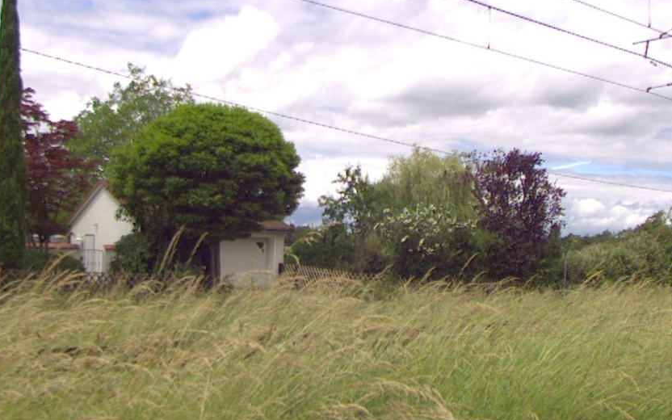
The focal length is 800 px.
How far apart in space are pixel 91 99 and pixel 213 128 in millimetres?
22811

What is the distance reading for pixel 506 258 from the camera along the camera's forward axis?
109 ft

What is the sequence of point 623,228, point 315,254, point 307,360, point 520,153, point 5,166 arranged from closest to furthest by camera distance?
1. point 307,360
2. point 5,166
3. point 520,153
4. point 315,254
5. point 623,228

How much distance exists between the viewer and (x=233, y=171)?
23.4 m

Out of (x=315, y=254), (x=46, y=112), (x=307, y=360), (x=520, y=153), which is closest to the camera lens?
(x=307, y=360)

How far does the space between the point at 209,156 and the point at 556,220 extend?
1808 centimetres

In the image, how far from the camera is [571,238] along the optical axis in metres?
36.1

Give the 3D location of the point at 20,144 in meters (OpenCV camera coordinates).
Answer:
(-9.75, -1.93, 24.61)

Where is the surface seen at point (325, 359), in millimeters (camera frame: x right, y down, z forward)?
(-69, 880, 4873)

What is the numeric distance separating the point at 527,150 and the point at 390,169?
43.0 metres

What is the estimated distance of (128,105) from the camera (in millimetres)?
41513

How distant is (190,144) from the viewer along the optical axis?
2323cm

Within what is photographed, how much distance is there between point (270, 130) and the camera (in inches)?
971

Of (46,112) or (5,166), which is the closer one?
(5,166)

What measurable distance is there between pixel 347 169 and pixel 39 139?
13.7 meters

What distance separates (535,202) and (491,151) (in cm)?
301

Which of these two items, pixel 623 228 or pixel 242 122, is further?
pixel 623 228

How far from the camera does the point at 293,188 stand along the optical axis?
25.4 metres

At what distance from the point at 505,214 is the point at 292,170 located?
39.2 ft

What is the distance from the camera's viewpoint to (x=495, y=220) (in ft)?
111

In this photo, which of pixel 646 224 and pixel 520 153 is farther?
pixel 646 224

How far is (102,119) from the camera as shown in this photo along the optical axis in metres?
40.4

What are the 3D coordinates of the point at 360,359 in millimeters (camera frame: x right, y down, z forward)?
(156, 933, 5141)
